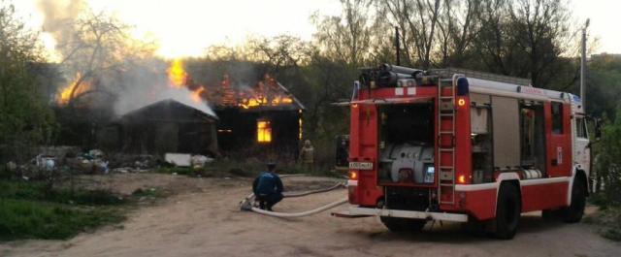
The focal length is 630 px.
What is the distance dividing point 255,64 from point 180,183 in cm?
2121

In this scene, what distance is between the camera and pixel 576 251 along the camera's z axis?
10.5 meters

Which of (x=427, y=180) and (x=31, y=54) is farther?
(x=31, y=54)

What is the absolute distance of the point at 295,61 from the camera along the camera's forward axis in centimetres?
4112

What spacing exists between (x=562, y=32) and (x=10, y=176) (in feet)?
92.6

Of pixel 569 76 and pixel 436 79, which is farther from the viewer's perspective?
pixel 569 76

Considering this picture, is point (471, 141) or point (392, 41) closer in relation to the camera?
point (471, 141)

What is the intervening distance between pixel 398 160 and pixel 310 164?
1655cm

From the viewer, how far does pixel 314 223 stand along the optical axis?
43.2 feet

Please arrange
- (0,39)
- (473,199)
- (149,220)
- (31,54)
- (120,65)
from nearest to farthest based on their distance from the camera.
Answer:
(473,199)
(149,220)
(0,39)
(31,54)
(120,65)

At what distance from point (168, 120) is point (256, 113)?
236 inches

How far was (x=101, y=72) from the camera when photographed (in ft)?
100

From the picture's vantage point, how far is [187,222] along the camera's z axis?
13.0 m

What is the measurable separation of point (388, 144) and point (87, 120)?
21490 millimetres

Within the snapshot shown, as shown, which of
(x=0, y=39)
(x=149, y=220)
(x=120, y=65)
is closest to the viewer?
(x=149, y=220)

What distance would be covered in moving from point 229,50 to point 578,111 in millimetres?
29134

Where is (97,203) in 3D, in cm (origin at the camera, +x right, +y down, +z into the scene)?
(-520, 183, 1538)

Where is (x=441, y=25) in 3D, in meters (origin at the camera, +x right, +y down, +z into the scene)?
(7.52, -5.93, 36.28)

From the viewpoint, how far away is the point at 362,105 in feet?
37.1

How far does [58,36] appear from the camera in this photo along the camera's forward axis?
1214 inches

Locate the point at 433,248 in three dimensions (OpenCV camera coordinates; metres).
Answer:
(1.97, 1.93, 10.11)

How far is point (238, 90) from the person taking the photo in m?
36.1

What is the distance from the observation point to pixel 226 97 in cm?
3528
